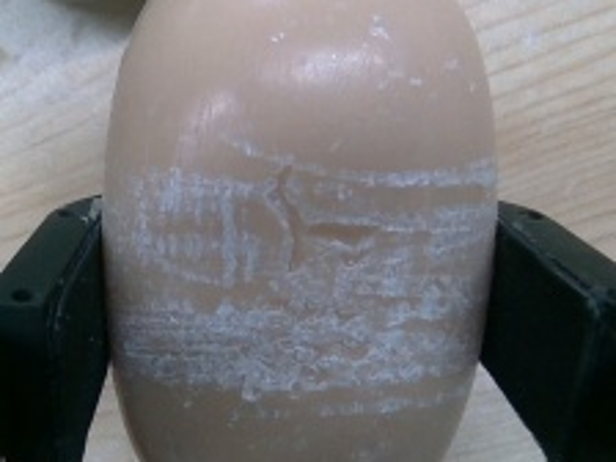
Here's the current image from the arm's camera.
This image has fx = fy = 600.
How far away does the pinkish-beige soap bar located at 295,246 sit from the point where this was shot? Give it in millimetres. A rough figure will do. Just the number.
77
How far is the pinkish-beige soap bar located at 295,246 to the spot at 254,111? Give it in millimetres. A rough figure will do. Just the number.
18
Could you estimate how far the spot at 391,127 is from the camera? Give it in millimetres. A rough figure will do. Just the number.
77
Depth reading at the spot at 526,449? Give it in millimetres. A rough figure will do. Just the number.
158
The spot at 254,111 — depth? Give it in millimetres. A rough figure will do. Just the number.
73
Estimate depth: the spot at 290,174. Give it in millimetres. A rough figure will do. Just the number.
74
